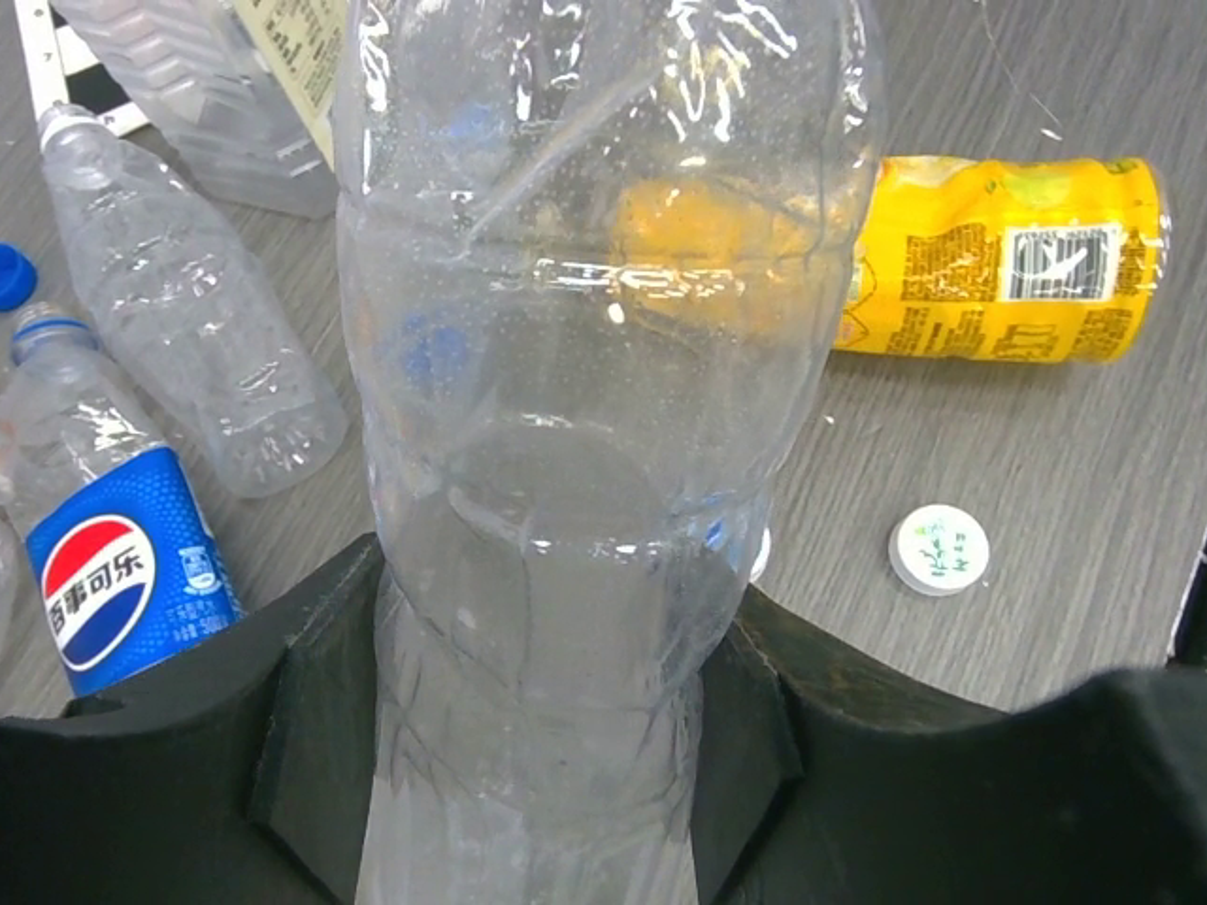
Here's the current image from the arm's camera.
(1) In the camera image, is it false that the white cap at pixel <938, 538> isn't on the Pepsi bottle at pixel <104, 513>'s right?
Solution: yes
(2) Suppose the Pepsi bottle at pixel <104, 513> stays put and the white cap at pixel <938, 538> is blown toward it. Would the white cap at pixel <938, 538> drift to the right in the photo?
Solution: no
